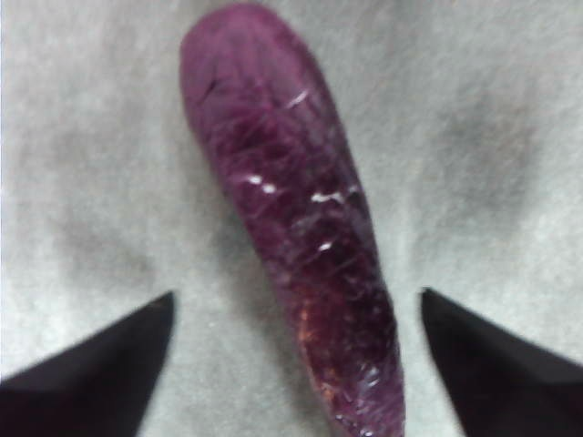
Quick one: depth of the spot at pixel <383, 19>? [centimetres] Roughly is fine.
Approximately 14 cm.

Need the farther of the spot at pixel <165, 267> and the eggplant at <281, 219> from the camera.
The spot at pixel <165, 267>.

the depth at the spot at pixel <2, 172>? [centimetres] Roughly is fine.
Approximately 14 cm.

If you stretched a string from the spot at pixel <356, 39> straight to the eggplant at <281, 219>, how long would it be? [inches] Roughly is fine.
Approximately 3 in.

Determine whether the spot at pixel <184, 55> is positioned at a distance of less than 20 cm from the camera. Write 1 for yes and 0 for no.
1

